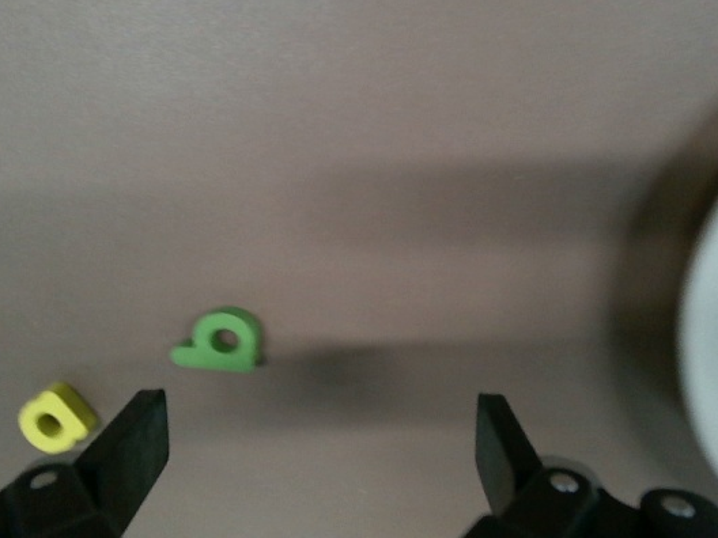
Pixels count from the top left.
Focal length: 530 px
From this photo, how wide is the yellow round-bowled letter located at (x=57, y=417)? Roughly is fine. The yellow round-bowled letter located at (x=57, y=417): about 27 mm.
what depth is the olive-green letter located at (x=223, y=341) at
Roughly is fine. It's 207 mm away.
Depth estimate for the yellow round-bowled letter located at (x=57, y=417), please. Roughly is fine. I'd say 210 mm.
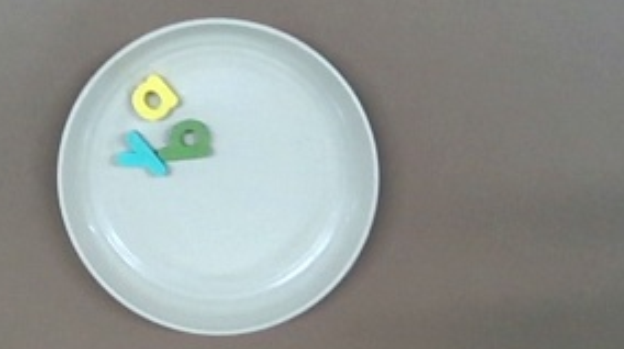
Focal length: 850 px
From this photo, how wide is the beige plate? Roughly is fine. The beige plate: about 200 mm.
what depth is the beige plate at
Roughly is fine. It's 554 mm away.
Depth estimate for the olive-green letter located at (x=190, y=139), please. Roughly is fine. I'd say 539 mm.
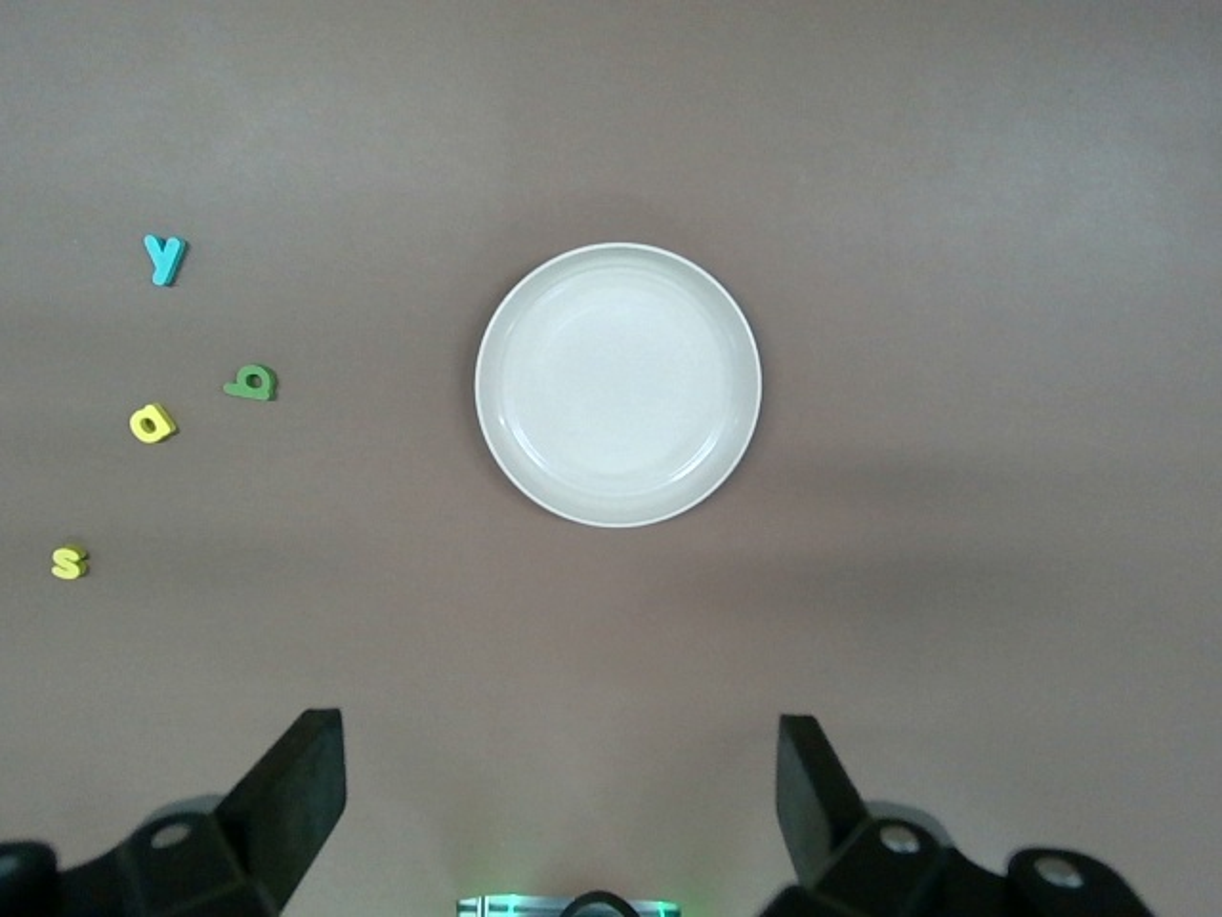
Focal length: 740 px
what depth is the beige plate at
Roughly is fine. It's 529 mm away.
